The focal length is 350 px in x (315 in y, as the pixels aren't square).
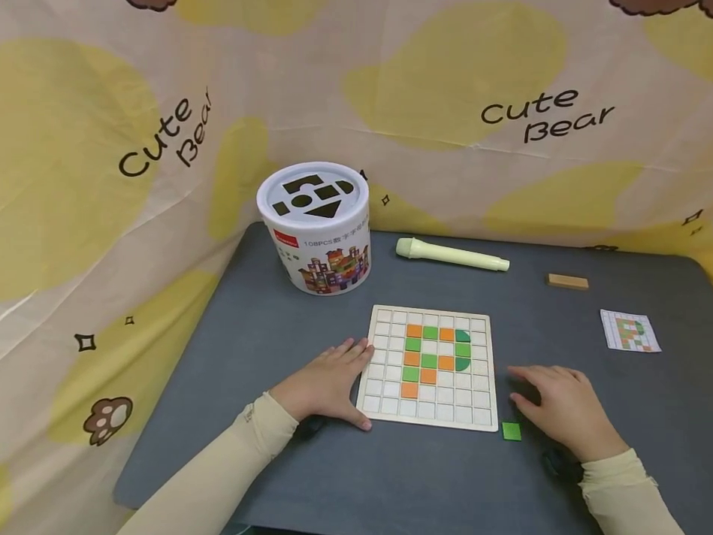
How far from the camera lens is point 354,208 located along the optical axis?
1.871 feet

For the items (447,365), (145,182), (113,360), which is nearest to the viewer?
(145,182)

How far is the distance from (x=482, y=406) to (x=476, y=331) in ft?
0.482

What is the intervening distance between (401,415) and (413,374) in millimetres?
74

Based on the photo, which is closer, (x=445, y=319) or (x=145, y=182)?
(x=145, y=182)

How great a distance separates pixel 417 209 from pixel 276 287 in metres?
0.334

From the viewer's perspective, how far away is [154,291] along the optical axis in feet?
1.872

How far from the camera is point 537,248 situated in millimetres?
745

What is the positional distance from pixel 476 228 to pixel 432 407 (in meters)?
0.400

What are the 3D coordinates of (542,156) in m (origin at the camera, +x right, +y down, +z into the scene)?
(0.303, -0.201, 0.558)

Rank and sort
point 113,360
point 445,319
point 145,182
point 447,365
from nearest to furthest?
point 145,182 < point 113,360 < point 447,365 < point 445,319

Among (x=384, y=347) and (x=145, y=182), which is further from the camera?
(x=384, y=347)

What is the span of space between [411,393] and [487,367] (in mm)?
143

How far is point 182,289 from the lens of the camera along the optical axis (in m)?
0.642

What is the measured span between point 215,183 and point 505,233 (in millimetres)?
565

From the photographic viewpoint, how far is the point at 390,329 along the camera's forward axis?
0.662m

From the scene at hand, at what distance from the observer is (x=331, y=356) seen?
597 millimetres

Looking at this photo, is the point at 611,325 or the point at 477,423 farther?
the point at 611,325

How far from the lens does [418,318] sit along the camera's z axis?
26.37 inches

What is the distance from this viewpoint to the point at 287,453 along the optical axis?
1.737 feet

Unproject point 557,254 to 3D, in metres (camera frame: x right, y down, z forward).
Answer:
(0.436, -0.032, 0.740)

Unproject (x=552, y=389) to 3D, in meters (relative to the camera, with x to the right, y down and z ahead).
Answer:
(0.272, 0.188, 0.474)

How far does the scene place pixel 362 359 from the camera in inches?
23.40
